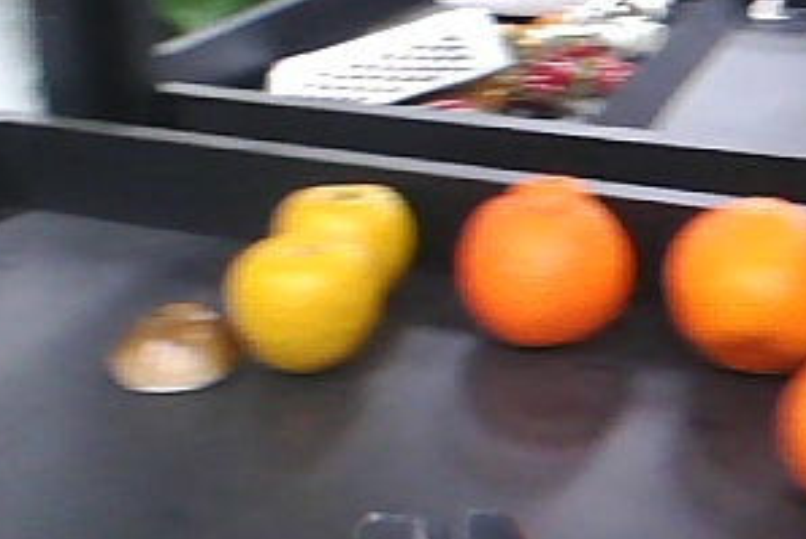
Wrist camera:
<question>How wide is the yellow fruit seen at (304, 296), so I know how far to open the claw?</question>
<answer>8.7 centimeters</answer>
